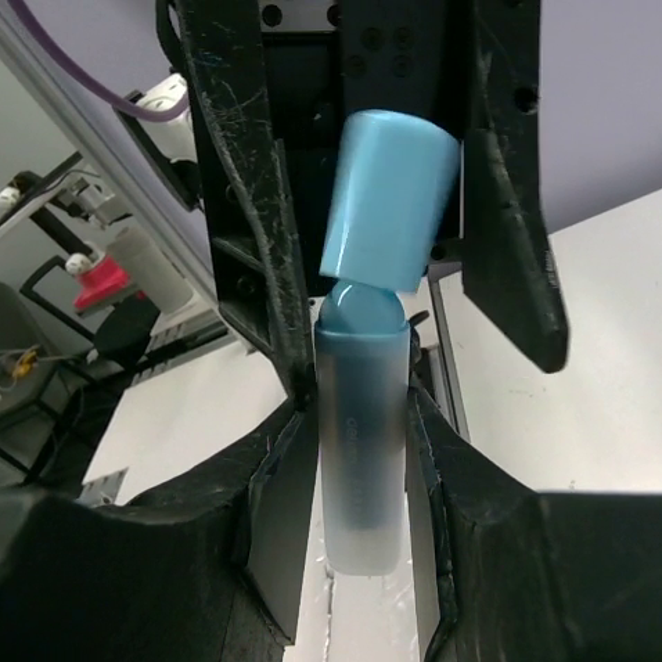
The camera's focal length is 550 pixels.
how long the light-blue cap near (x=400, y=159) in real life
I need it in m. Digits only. 0.040
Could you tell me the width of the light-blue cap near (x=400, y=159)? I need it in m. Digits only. 0.027
